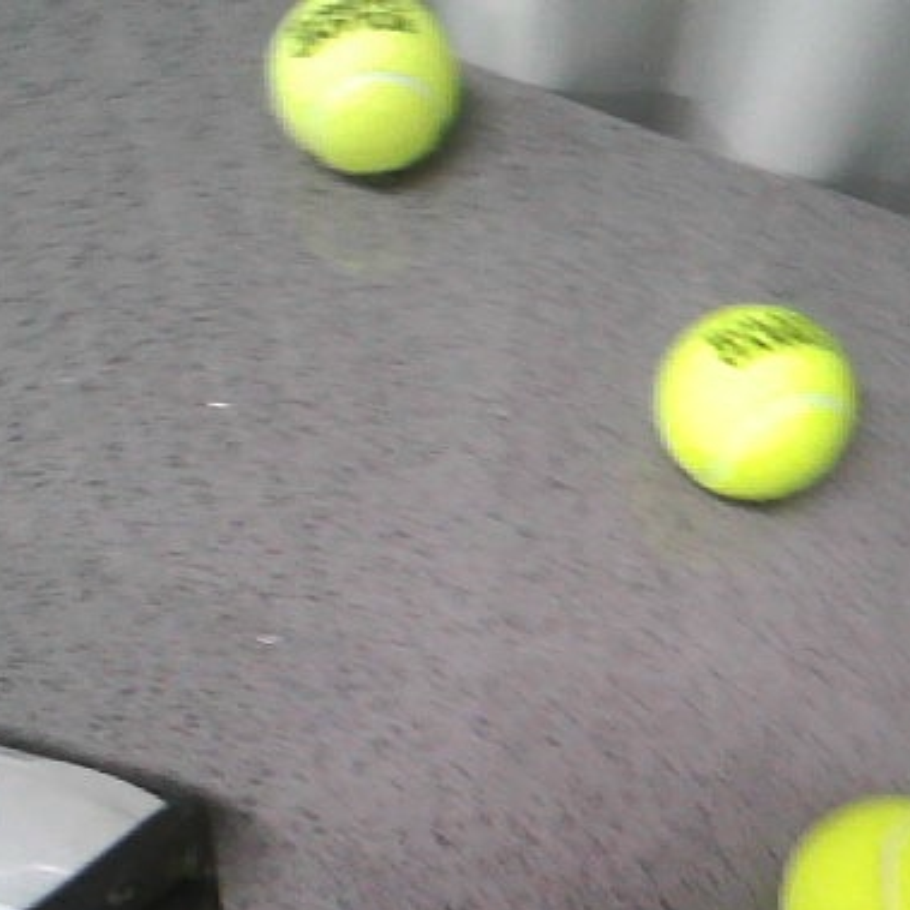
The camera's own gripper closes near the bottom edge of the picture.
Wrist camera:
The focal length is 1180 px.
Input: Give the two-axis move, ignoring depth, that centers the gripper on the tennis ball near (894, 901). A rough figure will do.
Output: right 8 centimetres, down 13 centimetres
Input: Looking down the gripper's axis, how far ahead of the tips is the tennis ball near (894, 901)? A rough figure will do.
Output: 17 centimetres
